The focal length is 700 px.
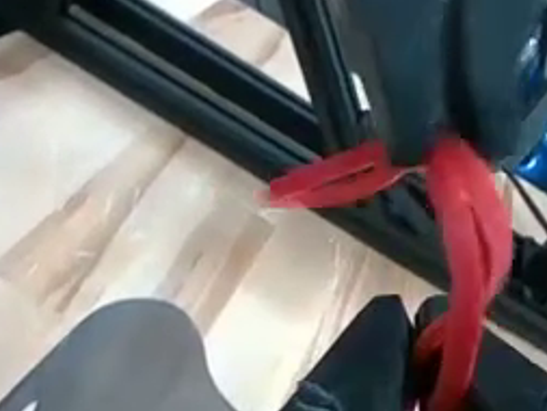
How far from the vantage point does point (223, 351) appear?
31.7 centimetres

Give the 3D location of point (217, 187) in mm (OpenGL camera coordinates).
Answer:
(-30, 10, -397)

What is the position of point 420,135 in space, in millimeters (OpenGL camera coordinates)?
(15, 7, -72)

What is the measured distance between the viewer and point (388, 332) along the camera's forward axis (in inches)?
3.52

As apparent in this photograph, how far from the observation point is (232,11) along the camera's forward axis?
21.24 inches

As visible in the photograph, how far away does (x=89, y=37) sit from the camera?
422mm

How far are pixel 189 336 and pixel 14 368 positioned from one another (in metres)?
0.089

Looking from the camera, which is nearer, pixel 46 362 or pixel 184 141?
pixel 46 362

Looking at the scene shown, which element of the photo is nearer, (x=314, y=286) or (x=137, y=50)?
(x=314, y=286)

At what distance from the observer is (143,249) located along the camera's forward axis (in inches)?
13.47

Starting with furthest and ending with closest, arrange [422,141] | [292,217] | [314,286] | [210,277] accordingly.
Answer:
[292,217] → [314,286] → [210,277] → [422,141]

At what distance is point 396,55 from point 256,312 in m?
0.279

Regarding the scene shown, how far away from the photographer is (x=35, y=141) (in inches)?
14.38

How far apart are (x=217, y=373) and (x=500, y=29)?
0.842 feet

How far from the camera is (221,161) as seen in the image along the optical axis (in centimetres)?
41.5

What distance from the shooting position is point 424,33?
0.237 feet

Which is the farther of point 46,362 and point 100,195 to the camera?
point 100,195

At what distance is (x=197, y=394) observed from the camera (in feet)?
0.764

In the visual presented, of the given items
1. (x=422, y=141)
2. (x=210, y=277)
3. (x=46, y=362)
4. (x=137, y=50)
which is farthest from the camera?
(x=137, y=50)

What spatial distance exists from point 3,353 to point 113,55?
204 millimetres

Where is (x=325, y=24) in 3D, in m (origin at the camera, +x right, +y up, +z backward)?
(0.027, 0.090, -0.352)

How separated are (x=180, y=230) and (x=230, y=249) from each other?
0.088 feet

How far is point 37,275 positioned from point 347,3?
0.260 meters
